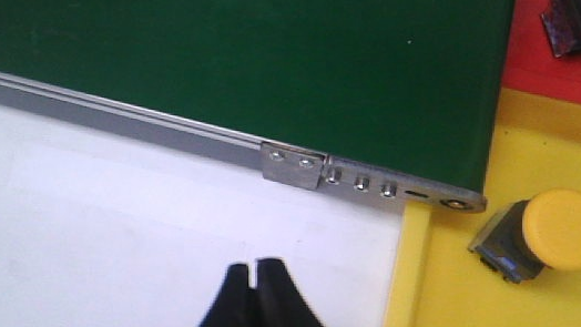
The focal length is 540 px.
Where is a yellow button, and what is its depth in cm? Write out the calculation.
Location: (563, 224)
Opposite edges: (565, 190), (565, 269)
Size in pixels = 269 - 190 = 79 px
True size ~ 3.6 cm
Distance = focal length * true size / size in pixels = 540 * 3.6 / 79 = 24.6 cm
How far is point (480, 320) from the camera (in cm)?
31.2
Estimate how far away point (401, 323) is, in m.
0.286
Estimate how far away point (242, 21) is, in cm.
29.5
